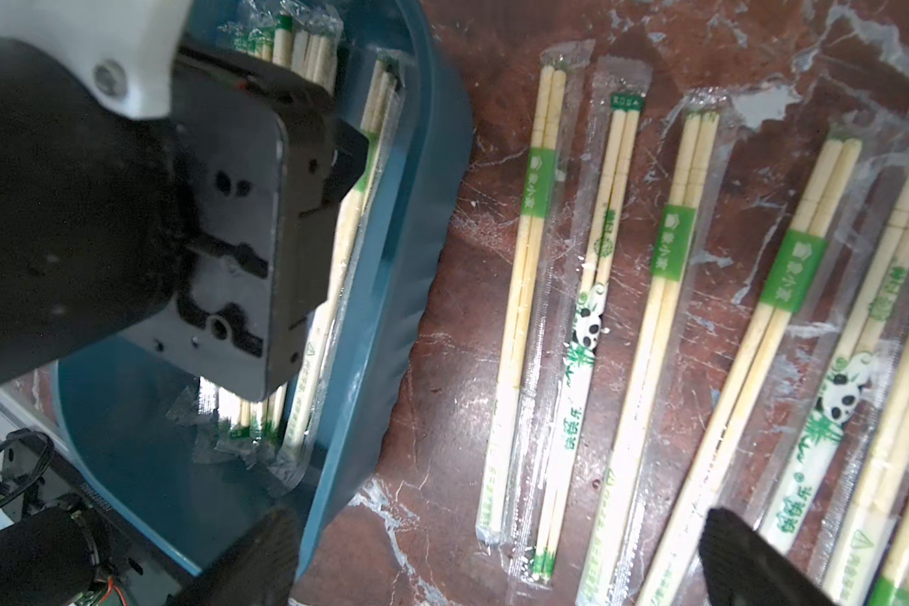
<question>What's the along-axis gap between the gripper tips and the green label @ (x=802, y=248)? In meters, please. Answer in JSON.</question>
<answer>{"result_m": 0.08}</answer>
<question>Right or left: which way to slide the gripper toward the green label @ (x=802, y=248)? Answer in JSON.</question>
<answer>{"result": "right"}</answer>
